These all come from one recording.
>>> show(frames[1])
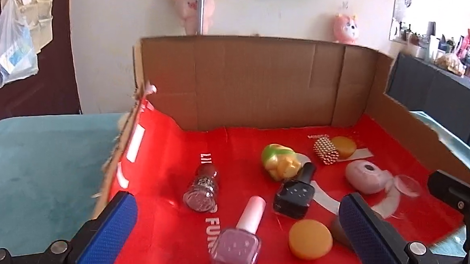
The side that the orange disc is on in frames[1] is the right.
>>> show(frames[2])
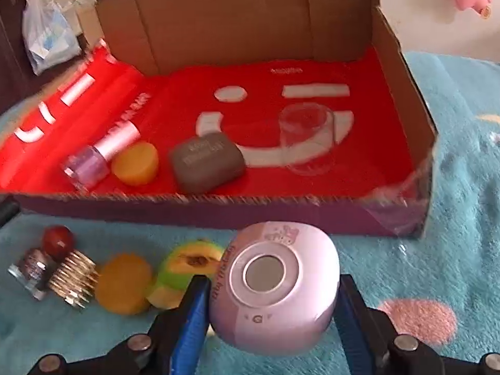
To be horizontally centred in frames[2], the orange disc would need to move right.
